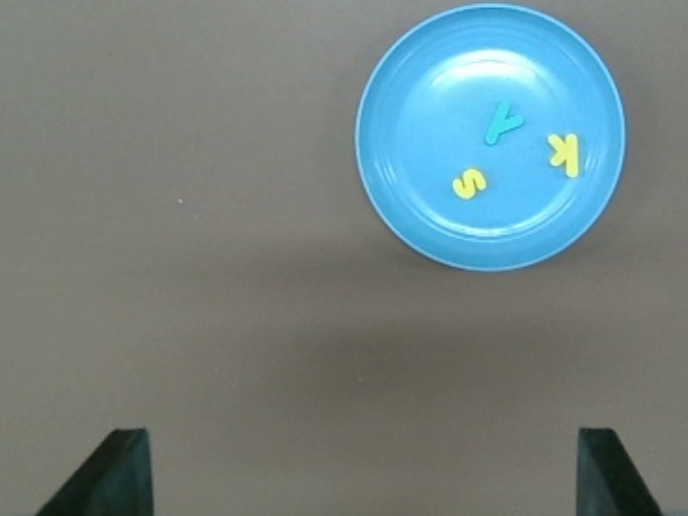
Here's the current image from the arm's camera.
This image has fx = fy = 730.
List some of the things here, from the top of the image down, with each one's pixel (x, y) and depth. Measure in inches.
1. blue plate: [491, 136]; 21.4 in
2. yellow letter: [565, 149]; 21.4 in
3. yellow letter: [472, 181]; 21.6 in

